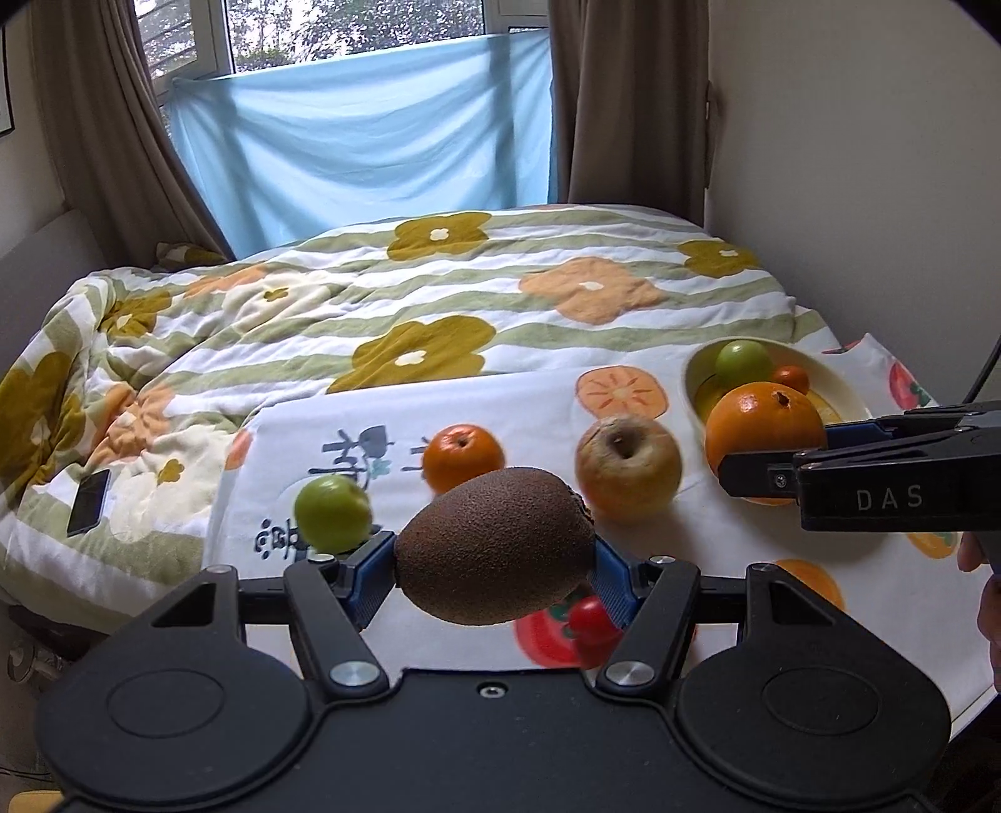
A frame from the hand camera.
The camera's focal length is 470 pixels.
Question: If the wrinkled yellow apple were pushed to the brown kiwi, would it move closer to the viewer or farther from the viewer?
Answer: closer

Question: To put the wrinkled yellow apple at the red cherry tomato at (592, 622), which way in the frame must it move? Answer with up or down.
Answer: down

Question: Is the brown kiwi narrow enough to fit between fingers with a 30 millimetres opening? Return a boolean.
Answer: false

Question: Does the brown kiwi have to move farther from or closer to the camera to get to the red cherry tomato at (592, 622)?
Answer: farther

